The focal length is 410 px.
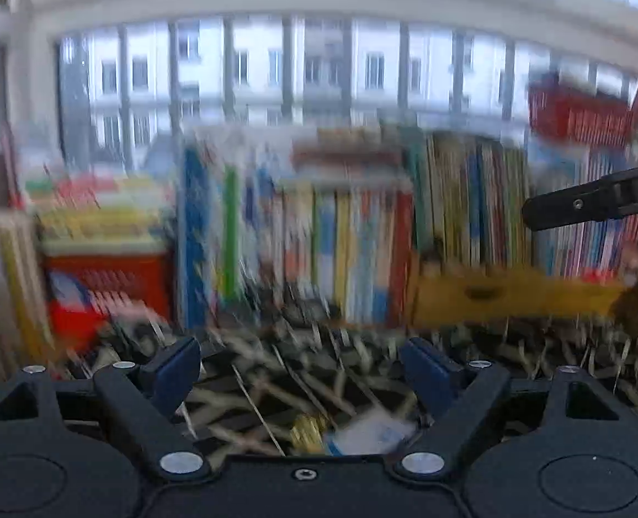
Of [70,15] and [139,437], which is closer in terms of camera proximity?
[139,437]

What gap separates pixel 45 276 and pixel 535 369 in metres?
0.781

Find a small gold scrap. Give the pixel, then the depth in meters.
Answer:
(308,432), 0.444 meters

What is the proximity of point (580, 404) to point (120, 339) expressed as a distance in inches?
22.13

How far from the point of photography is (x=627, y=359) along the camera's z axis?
1.790 feet

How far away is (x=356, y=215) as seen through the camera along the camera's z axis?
0.615 metres

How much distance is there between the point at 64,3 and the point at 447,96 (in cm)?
82.3

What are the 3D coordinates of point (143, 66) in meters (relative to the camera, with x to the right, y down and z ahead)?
(-0.372, -0.408, 0.749)

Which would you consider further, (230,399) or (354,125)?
(354,125)

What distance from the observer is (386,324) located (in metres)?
0.669

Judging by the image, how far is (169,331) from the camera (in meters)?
0.566

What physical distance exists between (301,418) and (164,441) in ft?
1.432

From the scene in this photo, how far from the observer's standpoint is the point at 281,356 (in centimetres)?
56.5

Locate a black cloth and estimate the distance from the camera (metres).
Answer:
(286, 382), 0.532 metres

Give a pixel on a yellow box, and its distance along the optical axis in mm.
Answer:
[501,294], 626 mm

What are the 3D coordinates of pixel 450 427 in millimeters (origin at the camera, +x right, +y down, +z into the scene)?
(25, 31, 70)

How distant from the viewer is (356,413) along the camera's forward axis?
1.583 feet

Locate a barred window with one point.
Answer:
(308, 73)

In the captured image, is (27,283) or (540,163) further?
(540,163)

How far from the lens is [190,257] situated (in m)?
0.585

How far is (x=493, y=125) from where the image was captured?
813 millimetres
